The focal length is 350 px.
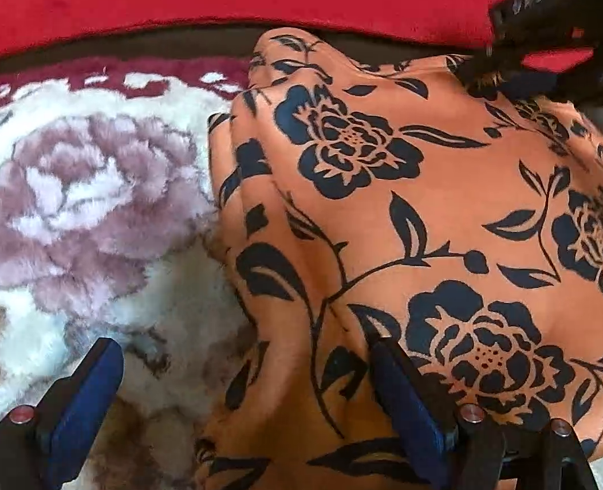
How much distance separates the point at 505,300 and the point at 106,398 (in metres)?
0.148

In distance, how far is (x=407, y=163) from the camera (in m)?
0.163

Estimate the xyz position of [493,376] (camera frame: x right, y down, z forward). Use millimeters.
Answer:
(72, 47, 109)

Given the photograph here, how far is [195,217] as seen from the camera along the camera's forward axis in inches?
6.60

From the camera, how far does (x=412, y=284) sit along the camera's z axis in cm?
12.7

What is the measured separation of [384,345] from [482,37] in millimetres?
333

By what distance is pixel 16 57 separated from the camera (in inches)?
9.70

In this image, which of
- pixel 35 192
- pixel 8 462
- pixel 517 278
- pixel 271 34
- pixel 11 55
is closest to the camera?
pixel 8 462

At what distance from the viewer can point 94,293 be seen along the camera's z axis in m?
0.134

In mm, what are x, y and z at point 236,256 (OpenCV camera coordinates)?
(-26, 5, 137)

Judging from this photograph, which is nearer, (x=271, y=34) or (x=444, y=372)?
(x=444, y=372)

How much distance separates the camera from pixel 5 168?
15.3 cm

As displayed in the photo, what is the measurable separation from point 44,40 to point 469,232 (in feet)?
1.330

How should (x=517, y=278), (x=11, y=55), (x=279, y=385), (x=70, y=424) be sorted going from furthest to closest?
(x=11, y=55) > (x=517, y=278) > (x=279, y=385) > (x=70, y=424)

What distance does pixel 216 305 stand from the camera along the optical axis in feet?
0.484

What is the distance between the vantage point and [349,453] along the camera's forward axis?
9.5 centimetres

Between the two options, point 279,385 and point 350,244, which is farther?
point 350,244

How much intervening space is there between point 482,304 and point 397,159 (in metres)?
0.080

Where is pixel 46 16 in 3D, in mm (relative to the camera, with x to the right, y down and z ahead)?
(-251, -243, 234)

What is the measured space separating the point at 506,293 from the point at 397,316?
0.050 m

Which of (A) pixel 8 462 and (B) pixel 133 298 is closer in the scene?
(A) pixel 8 462

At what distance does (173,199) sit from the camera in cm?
17.0

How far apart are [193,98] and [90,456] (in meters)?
0.219
